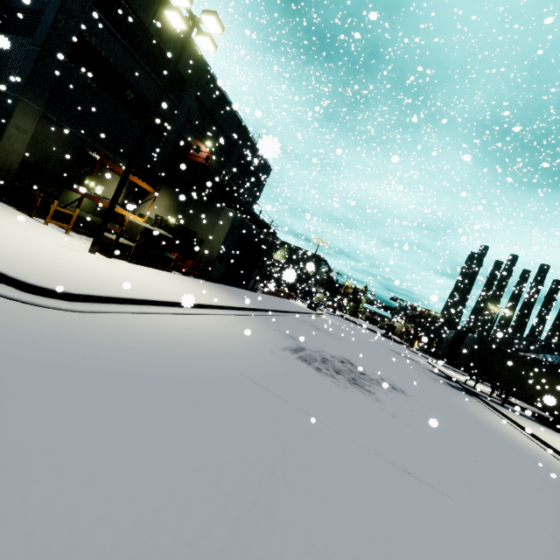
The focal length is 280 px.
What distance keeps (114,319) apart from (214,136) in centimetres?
2417

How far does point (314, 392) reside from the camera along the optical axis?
7.00 metres

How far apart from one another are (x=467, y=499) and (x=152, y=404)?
5.65 m

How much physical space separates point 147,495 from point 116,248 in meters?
11.2

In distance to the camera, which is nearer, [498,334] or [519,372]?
[498,334]

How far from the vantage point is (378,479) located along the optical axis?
4344 millimetres

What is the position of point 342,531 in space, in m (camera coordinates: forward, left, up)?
(3.01, -0.67, -2.71)

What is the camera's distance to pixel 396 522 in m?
3.53

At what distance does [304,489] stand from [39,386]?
10.9 feet

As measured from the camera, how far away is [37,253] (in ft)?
24.6

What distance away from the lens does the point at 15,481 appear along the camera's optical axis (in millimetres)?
2121

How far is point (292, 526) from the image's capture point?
2803mm

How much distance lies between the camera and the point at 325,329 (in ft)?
76.6

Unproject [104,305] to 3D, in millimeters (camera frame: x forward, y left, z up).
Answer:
(6379, 3997, -588)

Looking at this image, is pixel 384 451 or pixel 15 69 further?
pixel 15 69

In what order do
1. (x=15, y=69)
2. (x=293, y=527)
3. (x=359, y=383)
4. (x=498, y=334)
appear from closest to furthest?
(x=293, y=527), (x=498, y=334), (x=359, y=383), (x=15, y=69)

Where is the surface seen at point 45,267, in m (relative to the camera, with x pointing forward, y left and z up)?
(6.61, 5.55, 0.30)

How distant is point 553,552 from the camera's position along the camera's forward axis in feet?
14.6

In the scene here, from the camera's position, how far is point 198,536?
7.54ft

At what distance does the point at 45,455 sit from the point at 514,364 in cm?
2728

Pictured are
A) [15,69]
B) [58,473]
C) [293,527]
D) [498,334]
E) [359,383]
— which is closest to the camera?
[58,473]

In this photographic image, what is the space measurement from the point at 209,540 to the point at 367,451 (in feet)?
12.2

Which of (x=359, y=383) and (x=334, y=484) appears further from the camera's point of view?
(x=359, y=383)
